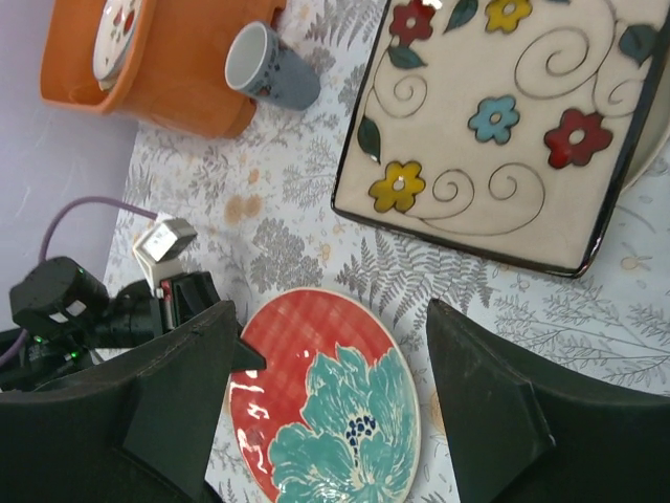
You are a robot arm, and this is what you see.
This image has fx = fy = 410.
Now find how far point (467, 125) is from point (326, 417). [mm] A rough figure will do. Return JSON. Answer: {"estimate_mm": 283}
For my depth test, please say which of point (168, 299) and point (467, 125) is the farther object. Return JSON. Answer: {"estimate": "point (168, 299)"}
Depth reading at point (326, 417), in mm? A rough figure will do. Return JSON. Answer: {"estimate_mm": 386}
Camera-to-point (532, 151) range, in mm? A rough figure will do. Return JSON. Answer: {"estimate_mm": 268}
